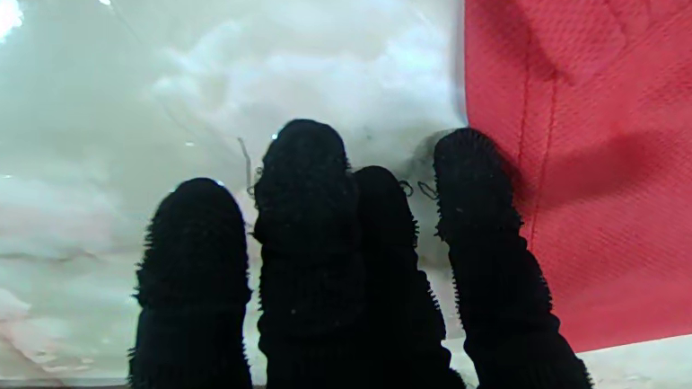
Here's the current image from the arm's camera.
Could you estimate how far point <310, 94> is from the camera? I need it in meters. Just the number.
0.117
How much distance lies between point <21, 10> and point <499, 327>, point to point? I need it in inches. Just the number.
4.5
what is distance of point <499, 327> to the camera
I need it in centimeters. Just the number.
10.0
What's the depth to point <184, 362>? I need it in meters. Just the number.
0.090
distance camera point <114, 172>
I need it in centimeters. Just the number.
13.6
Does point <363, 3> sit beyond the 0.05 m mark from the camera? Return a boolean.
True
